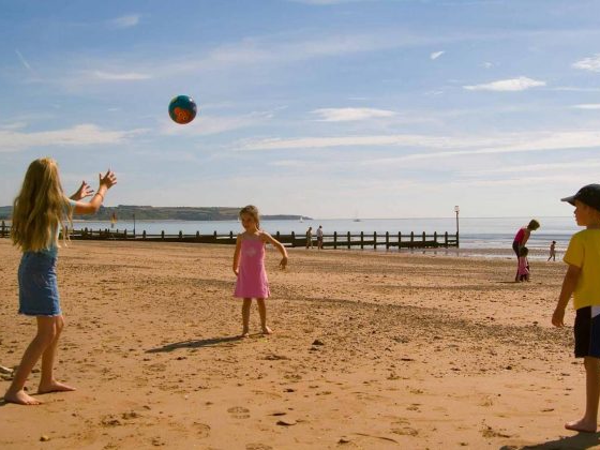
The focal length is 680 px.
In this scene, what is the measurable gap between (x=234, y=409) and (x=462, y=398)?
1.84m

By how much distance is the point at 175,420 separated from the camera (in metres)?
4.75

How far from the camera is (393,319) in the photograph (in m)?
9.70

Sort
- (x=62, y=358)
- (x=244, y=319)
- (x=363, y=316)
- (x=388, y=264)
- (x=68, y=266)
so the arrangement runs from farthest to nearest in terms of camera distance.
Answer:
1. (x=388, y=264)
2. (x=68, y=266)
3. (x=363, y=316)
4. (x=244, y=319)
5. (x=62, y=358)

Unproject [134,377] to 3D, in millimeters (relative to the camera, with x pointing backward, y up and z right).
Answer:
(-6052, -1359, -1472)

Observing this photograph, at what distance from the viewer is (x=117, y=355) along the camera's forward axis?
6.98 m

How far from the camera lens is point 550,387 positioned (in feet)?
19.1

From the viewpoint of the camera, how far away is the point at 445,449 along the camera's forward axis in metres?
4.22

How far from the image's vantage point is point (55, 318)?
17.3 ft

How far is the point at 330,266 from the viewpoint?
23.3 metres

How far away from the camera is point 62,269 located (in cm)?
1608

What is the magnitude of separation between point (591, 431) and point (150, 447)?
288 cm

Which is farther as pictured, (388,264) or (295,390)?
(388,264)

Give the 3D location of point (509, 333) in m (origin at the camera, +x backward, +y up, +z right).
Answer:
(-8.72, -1.41, 2.71)

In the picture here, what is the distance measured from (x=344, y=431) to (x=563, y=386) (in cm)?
238

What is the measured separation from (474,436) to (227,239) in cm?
5096

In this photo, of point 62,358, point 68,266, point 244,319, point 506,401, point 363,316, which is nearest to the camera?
point 506,401

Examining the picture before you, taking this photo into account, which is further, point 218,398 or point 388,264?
point 388,264

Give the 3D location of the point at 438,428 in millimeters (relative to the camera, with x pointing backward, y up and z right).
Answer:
(-4627, -1393, 952)

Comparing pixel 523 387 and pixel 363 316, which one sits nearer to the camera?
pixel 523 387

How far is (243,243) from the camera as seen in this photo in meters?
8.56

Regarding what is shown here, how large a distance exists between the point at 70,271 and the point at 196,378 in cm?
1031

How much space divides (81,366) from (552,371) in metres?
4.50
